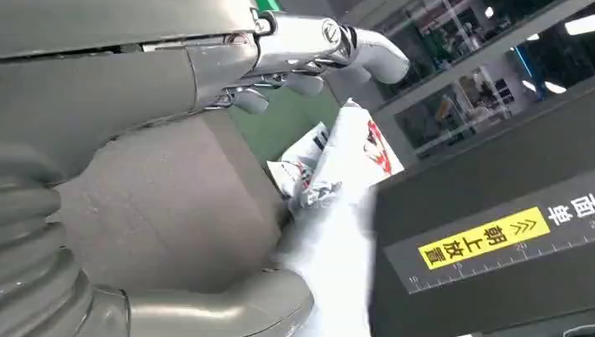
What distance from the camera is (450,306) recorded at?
0.280m

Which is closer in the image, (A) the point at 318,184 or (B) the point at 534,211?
(B) the point at 534,211

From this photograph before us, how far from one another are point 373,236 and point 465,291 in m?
0.079

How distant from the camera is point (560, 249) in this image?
0.236 m

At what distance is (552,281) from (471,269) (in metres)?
0.051

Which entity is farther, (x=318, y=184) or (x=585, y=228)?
(x=318, y=184)

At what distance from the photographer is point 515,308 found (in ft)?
0.850

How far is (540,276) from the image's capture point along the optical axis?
0.246 metres

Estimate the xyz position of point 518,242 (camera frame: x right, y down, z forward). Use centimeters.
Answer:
(15.2, 5.1, 24.6)

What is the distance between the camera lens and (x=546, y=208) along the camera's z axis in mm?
233

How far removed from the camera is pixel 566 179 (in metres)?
0.224

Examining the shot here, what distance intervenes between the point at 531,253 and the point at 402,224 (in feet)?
0.289

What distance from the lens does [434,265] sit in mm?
276

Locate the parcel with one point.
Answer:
[333,223]

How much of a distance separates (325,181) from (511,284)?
0.599 feet

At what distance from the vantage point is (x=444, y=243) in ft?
0.879

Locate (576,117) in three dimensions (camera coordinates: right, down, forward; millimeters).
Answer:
(166, -30, 215)

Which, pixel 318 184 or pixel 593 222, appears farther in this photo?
pixel 318 184
